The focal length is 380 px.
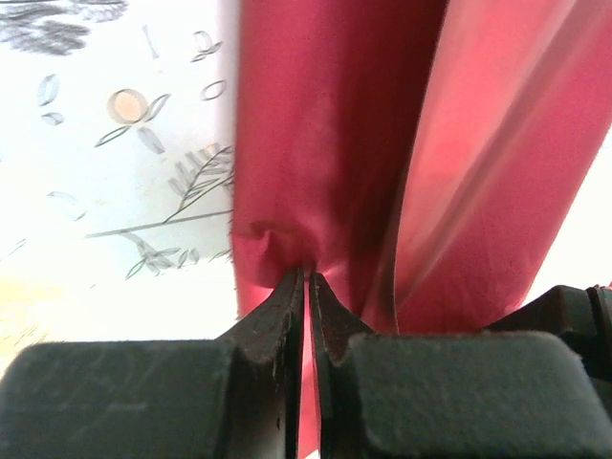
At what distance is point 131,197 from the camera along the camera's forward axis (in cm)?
11.7

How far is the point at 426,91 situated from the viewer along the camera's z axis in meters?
0.15

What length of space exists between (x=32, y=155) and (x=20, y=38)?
0.03m

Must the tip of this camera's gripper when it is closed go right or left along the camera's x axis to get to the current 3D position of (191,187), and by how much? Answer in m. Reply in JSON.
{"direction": "left", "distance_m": 0.039}

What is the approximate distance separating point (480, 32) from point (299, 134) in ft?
0.29

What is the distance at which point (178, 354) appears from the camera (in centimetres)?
3.3

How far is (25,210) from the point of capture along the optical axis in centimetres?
10.2

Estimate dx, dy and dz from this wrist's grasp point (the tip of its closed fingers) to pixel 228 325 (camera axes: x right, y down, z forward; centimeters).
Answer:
(-3.4, 2.3, 1.5)

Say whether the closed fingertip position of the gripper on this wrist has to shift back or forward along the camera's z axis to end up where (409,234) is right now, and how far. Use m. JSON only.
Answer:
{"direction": "forward", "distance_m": 0.035}

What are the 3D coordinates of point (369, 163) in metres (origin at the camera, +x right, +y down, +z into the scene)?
(0.027, -0.027, 0.152)

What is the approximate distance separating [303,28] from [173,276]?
0.315 feet

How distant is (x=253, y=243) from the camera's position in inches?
5.75

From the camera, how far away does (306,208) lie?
144 mm

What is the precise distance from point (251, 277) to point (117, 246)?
53mm

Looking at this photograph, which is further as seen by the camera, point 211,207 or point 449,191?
point 449,191

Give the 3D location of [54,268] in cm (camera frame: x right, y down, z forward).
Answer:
(-7.6, 1.2, 11.3)

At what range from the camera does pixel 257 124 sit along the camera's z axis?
0.13 m

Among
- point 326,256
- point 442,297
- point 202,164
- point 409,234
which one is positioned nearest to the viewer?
point 202,164

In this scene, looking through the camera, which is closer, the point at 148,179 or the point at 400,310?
the point at 148,179

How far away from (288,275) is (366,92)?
74 mm

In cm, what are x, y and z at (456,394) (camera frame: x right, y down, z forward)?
(1.3, 1.3, 3.0)

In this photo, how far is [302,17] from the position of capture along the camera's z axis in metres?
0.11

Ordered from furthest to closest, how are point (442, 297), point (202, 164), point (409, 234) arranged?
point (442, 297) > point (409, 234) > point (202, 164)

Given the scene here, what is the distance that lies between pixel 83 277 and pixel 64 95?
56mm

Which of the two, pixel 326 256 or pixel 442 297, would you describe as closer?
pixel 326 256

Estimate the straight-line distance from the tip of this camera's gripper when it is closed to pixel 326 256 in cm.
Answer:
1.6

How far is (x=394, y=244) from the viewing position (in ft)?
0.59
